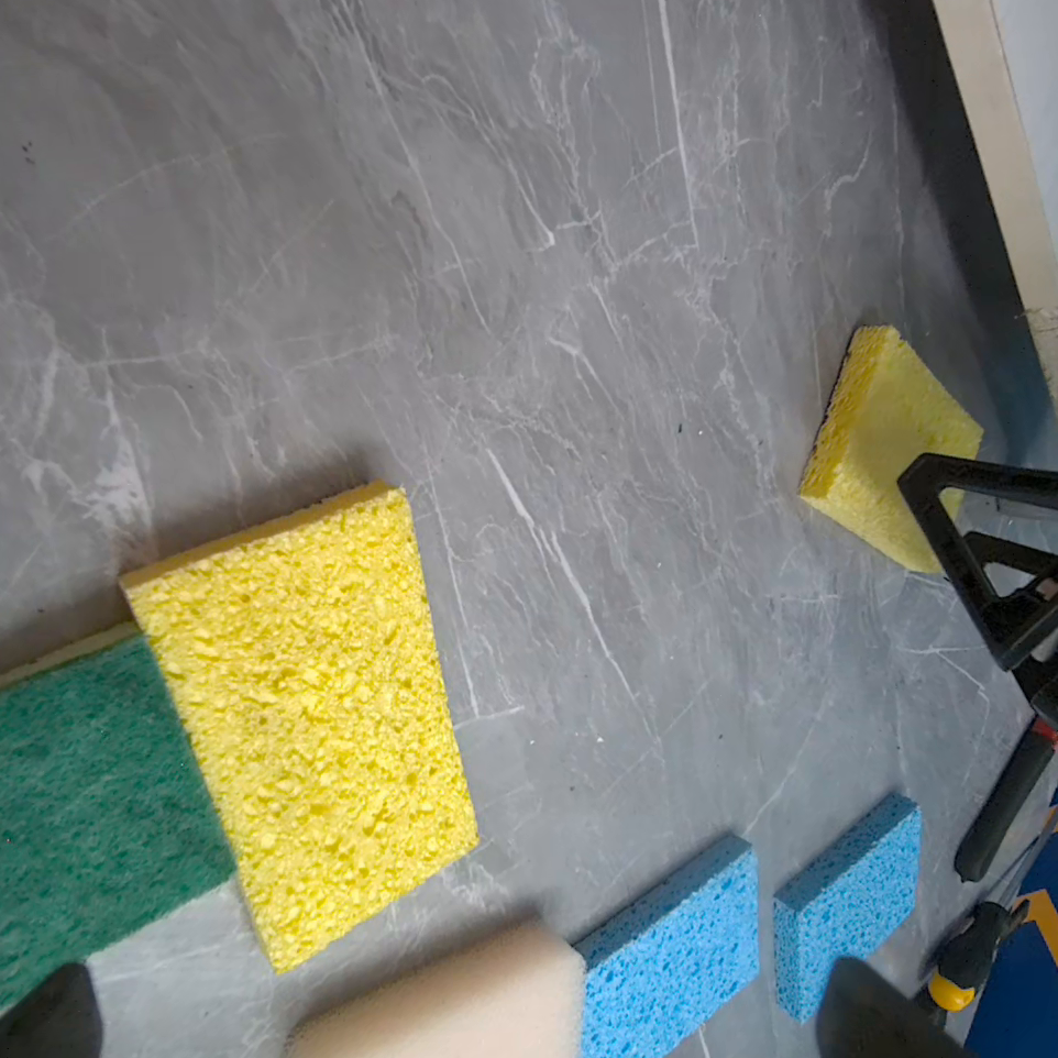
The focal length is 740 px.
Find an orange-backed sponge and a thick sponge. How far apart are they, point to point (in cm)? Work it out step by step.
Orange-backed sponge: pixel (286, 615), depth ~ 19.5 cm
Thick sponge: pixel (844, 904), depth ~ 41.1 cm
Gap in the image plane ~ 30.4 cm
Depth gap = 41.1 - 19.5 = 21.6 cm
Straight-line distance = sqrt(gap in the image plane**2 + depth gap**2) = sqrt(30.4**2 + 21.6**2) = 37.3 cm
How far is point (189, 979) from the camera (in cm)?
21.9
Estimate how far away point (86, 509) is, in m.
0.179
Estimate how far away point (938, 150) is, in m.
0.343
